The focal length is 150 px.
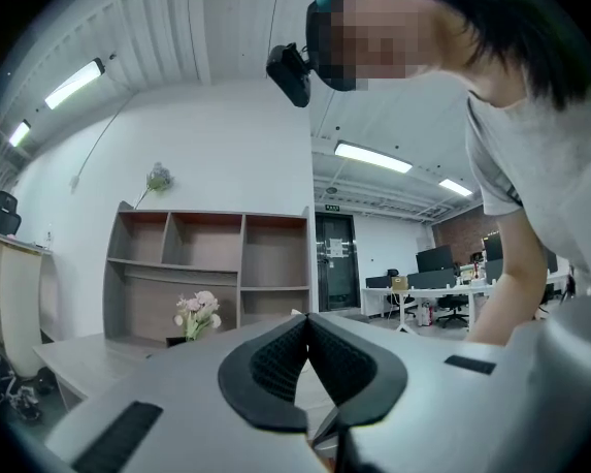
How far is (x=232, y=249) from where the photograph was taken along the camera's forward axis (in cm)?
66.5

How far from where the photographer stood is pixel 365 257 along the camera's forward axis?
11.730 feet

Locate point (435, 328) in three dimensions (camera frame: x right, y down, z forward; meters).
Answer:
(2.411, 1.601, 1.829)

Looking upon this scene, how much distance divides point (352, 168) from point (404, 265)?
121.39 inches

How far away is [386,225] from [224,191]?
4283 millimetres

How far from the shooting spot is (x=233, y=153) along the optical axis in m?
0.837

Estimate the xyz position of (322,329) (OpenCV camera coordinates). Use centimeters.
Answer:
(1.6, 5.9, 8.7)

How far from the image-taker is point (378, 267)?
11.613 ft

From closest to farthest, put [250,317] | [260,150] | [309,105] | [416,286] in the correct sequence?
[250,317], [260,150], [309,105], [416,286]

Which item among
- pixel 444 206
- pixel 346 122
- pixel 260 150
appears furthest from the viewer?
pixel 444 206

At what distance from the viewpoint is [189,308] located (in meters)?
0.408

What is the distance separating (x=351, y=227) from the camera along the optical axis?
3770 millimetres

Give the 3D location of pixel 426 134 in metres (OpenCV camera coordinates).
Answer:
(1.860, -1.513, 1.588)

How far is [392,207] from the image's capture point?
3.595 meters

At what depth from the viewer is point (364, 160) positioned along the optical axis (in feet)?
5.722

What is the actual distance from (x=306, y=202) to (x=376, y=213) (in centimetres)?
358.4

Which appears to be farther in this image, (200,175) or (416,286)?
(416,286)

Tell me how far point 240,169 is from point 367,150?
5.006ft

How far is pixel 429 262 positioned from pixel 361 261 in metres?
1.761

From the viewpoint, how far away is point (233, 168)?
0.804 m

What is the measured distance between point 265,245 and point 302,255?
0.171m

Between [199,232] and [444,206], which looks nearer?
[199,232]
